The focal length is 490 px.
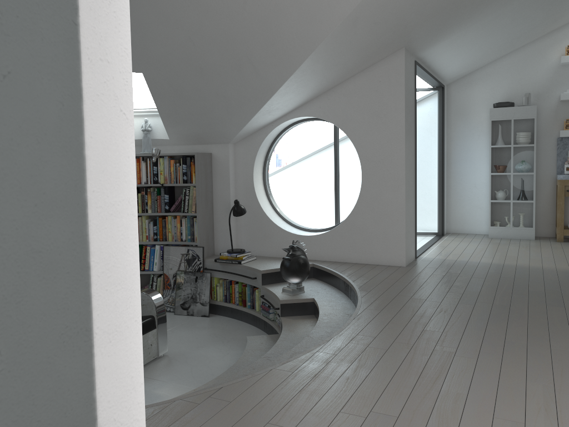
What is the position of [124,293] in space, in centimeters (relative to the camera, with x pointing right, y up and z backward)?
(-40, -24, -123)

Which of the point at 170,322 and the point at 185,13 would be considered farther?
the point at 170,322

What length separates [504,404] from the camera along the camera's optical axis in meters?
2.37

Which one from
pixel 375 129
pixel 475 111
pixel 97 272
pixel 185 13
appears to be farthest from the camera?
pixel 475 111

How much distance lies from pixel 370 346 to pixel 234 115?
3465 mm

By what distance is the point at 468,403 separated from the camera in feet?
7.84

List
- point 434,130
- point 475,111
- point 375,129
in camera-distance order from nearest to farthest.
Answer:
point 375,129, point 475,111, point 434,130

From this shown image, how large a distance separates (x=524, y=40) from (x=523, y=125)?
2245cm

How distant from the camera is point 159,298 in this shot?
4.86 m

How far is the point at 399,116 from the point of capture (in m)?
5.52

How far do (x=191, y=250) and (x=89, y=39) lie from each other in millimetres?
5325

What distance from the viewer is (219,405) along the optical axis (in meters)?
2.41

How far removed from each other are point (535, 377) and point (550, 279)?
99.7 inches

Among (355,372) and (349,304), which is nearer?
(355,372)

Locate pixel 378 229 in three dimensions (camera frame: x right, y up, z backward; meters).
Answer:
(1.09, -0.36, -5.71)

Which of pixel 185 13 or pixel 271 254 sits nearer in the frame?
pixel 185 13

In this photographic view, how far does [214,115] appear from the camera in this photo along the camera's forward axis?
5.90m

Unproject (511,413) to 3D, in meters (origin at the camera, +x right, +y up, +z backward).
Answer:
(1.05, -1.00, -2.28)

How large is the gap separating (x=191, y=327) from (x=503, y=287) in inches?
134

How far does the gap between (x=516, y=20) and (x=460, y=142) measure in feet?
7.66

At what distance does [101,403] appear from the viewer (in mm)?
1173

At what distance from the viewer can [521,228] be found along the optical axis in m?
7.42

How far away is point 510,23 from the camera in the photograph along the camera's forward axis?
20.1 ft
